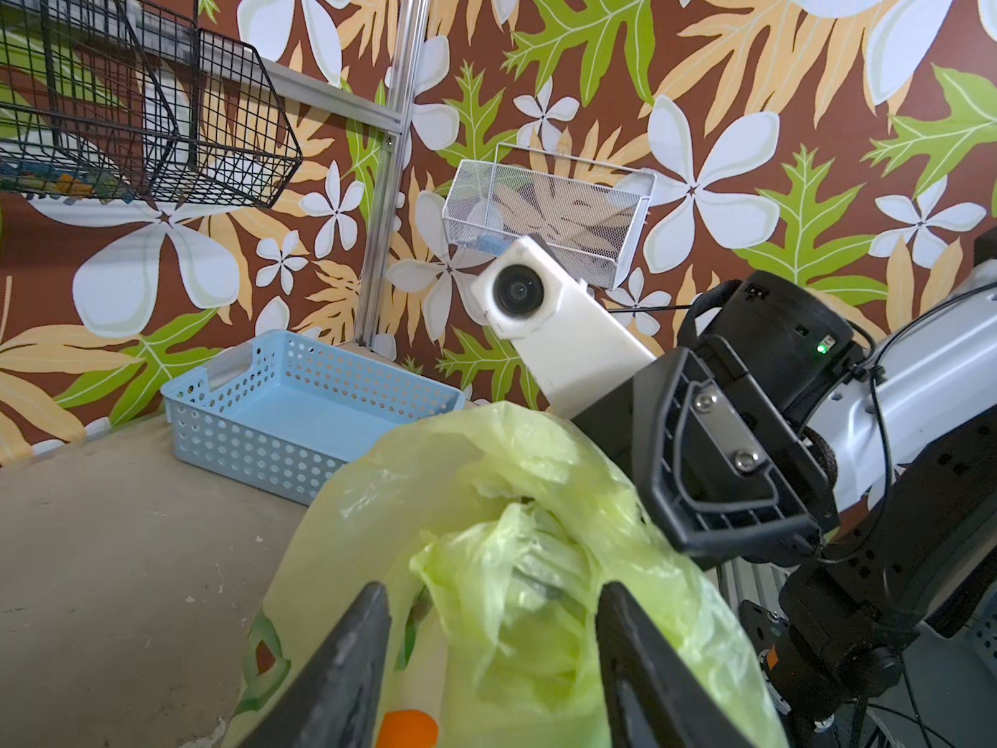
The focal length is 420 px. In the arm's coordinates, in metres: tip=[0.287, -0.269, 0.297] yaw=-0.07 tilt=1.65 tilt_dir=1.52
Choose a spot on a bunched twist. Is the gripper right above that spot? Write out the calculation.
Bunched twist: at (519, 569)
Where the gripper would land: (493, 608)
Gap right in the image ≈ 0.006 m
Gap up in the image ≈ 0.010 m
Image right, in the arm's axes = (cos(yaw), sin(yaw)) = (cos(-0.07), sin(-0.07)) = (0.998, -0.070)
Image up, in the arm's axes = (-sin(yaw), cos(yaw)) = (0.070, 0.998)
Move = gap right · image right + gap up · image up = 0.006 · (0.998, -0.070) + 0.010 · (0.070, 0.998) = (0.007, 0.010) m
New position = tip + move = (0.287, -0.269) + (0.007, 0.010) = (0.294, -0.259) m
Distance to move = √(0.007² + 0.010²) = 0.012 m
Lined up (within 0.02 m)? 0.012 < 0.02, so yes
